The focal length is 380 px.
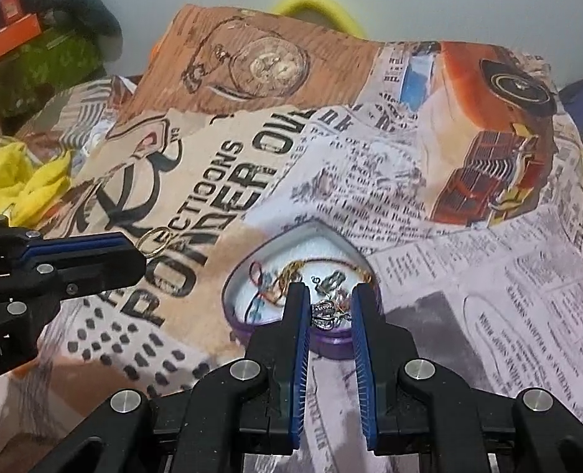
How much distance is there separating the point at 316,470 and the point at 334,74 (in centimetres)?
54.6

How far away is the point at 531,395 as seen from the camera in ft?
0.210

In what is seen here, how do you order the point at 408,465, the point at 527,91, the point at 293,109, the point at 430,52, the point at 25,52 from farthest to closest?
the point at 25,52
the point at 430,52
the point at 527,91
the point at 293,109
the point at 408,465

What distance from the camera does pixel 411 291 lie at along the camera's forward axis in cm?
25.9

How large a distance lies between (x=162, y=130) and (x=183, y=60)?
0.176 metres

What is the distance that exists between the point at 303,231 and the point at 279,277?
0.137ft

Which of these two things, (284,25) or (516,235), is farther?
(284,25)

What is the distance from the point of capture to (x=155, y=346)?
24.7cm

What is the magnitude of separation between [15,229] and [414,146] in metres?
0.374

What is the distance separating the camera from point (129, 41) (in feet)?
4.893

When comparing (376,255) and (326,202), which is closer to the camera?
(376,255)

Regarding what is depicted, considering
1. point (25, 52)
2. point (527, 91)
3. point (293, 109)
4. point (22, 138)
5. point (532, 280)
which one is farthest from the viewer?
point (25, 52)

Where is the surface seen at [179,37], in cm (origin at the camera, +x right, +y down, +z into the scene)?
(-21.7, -36.5, 63.0)

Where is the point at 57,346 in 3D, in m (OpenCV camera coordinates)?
(-0.166, 0.081, 0.229)

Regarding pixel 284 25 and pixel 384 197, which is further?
pixel 284 25

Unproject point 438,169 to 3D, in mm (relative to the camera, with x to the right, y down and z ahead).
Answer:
(145, -65, 357)

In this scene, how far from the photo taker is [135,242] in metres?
0.316

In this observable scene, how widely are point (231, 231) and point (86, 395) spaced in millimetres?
167

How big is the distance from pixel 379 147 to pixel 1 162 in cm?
65.8

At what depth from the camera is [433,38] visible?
3.910 feet

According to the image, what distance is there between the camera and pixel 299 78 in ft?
1.859

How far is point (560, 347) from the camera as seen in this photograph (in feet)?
0.666

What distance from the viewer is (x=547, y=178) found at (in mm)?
349
